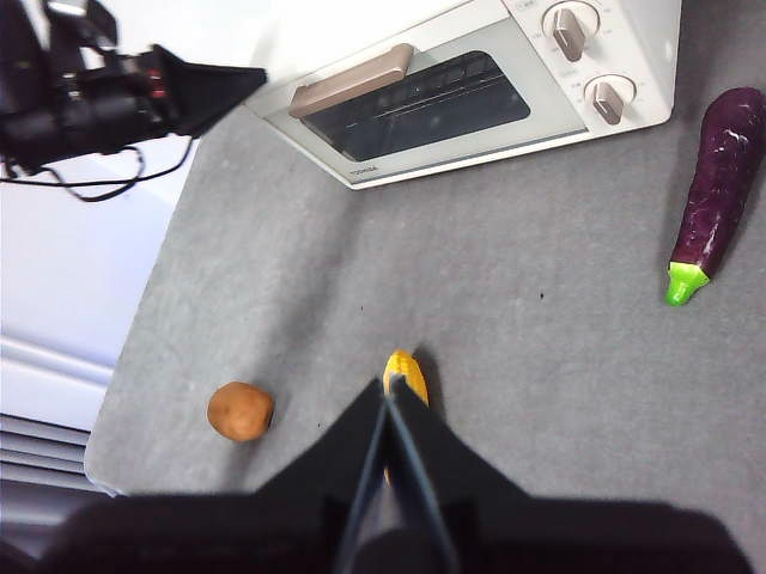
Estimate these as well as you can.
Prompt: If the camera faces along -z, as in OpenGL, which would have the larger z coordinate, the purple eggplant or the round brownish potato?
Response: the purple eggplant

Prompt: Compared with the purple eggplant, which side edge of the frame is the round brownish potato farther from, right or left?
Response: right

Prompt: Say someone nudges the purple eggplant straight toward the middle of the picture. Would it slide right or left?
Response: left

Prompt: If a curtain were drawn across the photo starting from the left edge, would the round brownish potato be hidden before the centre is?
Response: yes

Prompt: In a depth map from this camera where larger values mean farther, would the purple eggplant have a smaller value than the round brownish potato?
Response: yes

